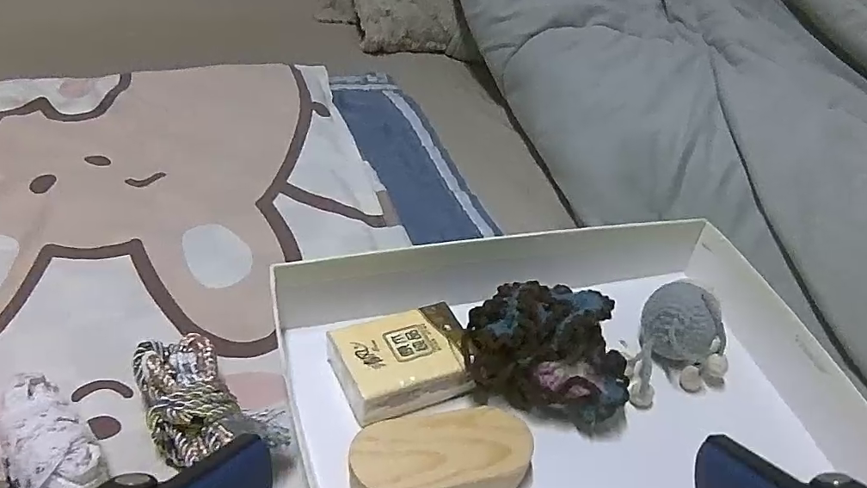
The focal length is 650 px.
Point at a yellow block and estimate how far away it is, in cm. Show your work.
Location: (394, 365)
Edge pixels: (336, 378), (459, 350)
Size in pixels = √((459 - 336)² + (378 - 350)²) = 126 px
Real size ≈ 6.8 cm
Depth = focal length × real size / size in pixels = 650 × 6.8 / 126 = 35.1 cm
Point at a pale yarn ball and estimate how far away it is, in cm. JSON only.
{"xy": [47, 437], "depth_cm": 24.2}
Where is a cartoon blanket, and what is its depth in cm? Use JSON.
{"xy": [54, 197], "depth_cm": 39.5}
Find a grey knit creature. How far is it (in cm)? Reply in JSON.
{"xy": [678, 325], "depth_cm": 38.2}
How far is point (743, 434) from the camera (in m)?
0.376
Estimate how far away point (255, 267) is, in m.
0.399
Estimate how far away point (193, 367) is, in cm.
30.4
